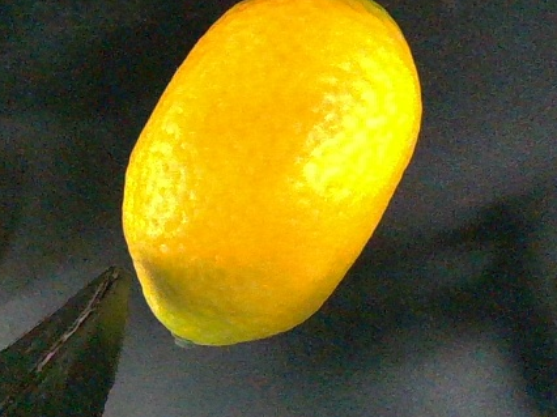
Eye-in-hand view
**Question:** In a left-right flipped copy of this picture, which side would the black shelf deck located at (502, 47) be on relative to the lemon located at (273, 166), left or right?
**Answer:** left

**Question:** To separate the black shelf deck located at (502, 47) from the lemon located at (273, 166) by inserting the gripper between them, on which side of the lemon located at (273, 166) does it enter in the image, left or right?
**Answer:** right

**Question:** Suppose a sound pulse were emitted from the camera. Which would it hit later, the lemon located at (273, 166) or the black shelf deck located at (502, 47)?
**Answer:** the black shelf deck

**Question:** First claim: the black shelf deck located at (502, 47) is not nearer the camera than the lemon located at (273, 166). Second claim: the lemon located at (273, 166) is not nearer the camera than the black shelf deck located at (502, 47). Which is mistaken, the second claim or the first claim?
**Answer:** the second claim

